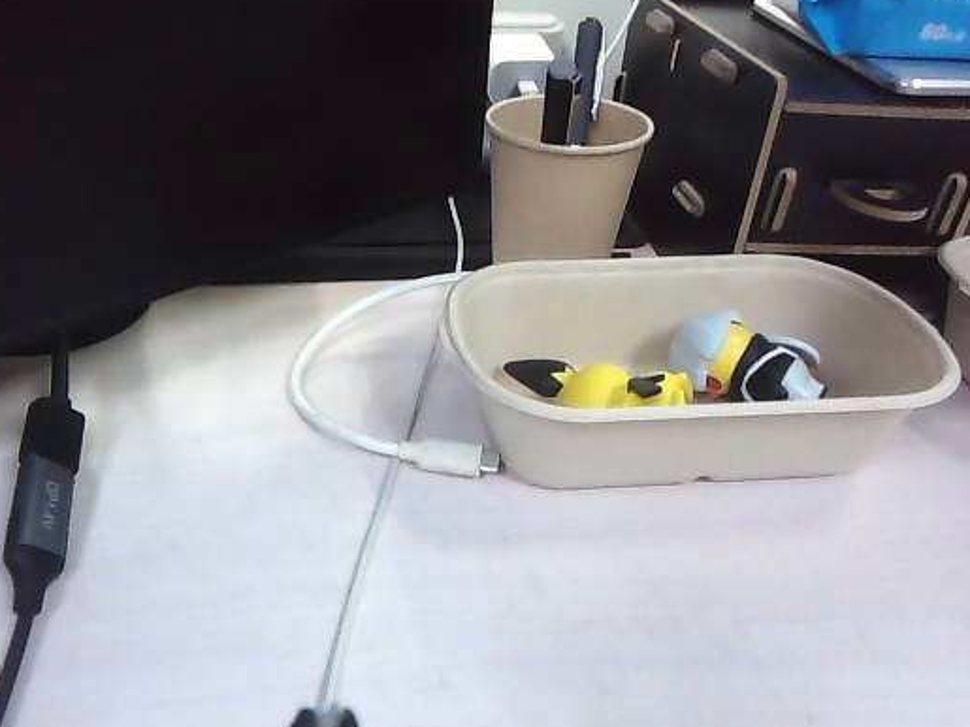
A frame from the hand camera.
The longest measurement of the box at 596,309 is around seven inches.
